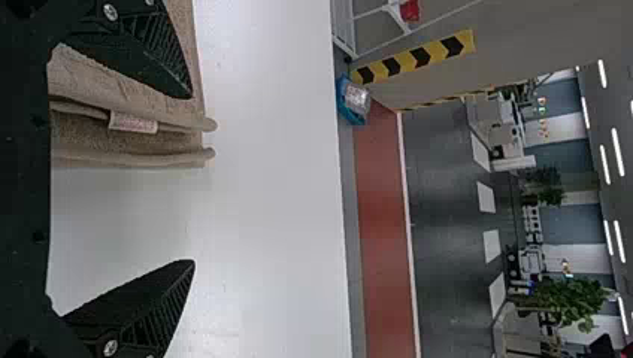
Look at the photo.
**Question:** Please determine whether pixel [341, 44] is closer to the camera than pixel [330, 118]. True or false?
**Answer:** False.

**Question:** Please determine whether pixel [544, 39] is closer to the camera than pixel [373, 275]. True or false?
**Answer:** True.

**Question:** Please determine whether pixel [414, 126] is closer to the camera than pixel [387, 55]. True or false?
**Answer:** False.

